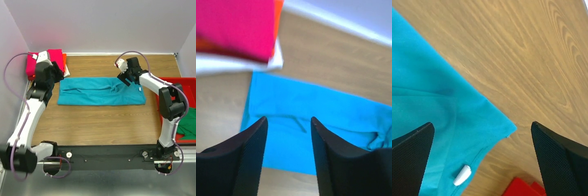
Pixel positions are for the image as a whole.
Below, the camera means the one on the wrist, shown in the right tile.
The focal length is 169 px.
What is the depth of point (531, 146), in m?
0.294
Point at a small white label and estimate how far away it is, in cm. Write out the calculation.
Position in the image: (462, 175)
Edge pixels: (455, 185), (470, 166)
Size in the image = sqrt((470 - 455)**2 + (185 - 166)**2) = 24 px
True size ~ 3.0 cm
Distance = focal length * true size / size in the image = 169 * 3.0 / 24 = 21.1 cm
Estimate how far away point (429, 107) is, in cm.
18.2
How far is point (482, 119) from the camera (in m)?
0.214
